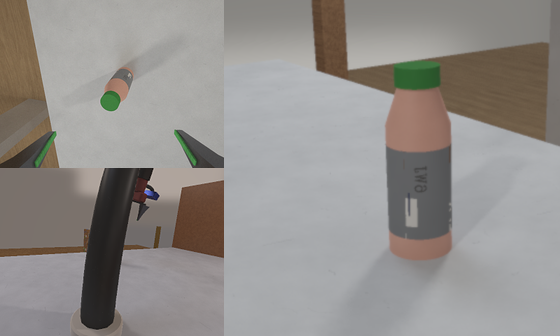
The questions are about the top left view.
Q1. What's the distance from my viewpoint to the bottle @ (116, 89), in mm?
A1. approximately 219 mm

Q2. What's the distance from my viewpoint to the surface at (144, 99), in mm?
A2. approximately 329 mm

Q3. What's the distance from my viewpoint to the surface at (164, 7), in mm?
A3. approximately 243 mm

